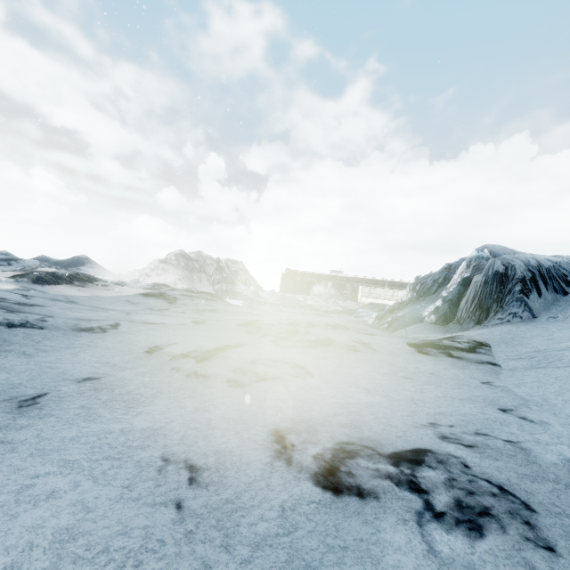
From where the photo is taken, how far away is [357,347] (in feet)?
18.9

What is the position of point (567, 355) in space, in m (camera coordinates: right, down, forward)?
(4.88, 1.22, 4.92)

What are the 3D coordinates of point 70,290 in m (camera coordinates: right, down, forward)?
(-8.74, 0.24, 11.63)

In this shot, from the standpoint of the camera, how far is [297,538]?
1260 millimetres

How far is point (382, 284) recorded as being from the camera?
2024 inches

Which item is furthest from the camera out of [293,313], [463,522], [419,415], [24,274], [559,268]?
[293,313]

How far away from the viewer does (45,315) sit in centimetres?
528

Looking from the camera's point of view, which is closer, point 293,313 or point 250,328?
point 250,328

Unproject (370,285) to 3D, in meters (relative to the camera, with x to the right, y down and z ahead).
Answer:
(14.22, 0.07, 47.16)

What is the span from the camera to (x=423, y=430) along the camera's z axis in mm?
2389

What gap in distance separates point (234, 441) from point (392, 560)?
114cm

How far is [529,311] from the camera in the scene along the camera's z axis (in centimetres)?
788

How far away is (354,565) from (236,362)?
281cm

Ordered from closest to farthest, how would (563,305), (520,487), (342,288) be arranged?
(520,487)
(563,305)
(342,288)

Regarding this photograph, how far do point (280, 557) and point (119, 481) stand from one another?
37.6 inches

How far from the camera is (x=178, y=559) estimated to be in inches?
45.2

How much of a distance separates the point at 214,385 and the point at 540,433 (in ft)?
10.2

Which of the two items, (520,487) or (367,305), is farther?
(367,305)

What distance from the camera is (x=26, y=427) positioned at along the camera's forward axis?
191 cm

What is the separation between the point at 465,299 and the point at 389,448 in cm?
1033

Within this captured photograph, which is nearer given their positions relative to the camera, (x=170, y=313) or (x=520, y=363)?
(x=520, y=363)

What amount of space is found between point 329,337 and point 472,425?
350 centimetres

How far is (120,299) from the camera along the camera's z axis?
468 inches
